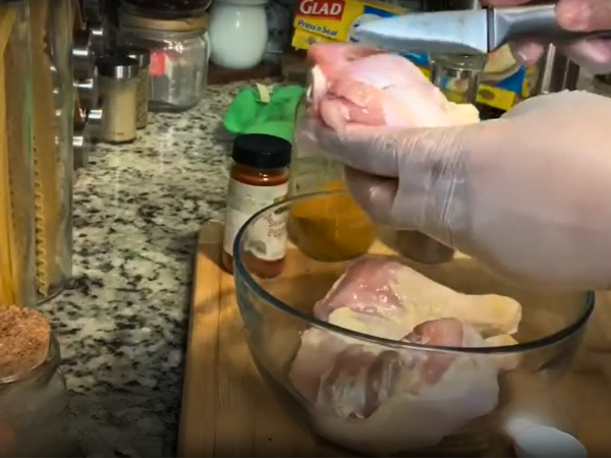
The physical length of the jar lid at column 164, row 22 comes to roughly 0.1 m.
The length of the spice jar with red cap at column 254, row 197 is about 0.1 m.
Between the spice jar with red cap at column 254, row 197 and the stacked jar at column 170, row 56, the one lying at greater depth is the stacked jar.
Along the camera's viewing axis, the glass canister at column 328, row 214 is 1.1 m out.
